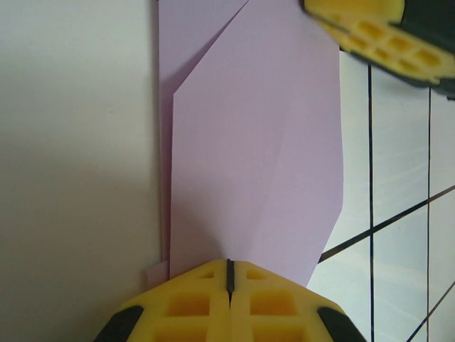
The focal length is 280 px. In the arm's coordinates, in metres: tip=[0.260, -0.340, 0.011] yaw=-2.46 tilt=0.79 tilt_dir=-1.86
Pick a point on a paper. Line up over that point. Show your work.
Paper: at (258, 158)
Going straight down, the gripper lands at: (222, 271)
Error right in the picture ≈ 0.016 m
Error up in the picture ≈ 0.039 m
Picture right, in the arm's axes = (cos(yaw), sin(yaw)) = (cos(-2.46), sin(-2.46)) = (-0.777, -0.630)
Picture up, in the arm's axes = (-sin(yaw), cos(yaw)) = (0.630, -0.777)
Move = error right × picture right + error up × picture up = 0.016 × (-0.777, -0.630) + 0.039 × (0.630, -0.777) = (0.012, -0.040) m
Target = tip + move = (0.260, -0.340) + (0.012, -0.040) = (0.272, -0.380) m
Distance to move = √(0.012² + (-0.040)²) = 0.042 m
Lined up before the move (within 0.02 m)? 0.042 ≥ 0.02, so no
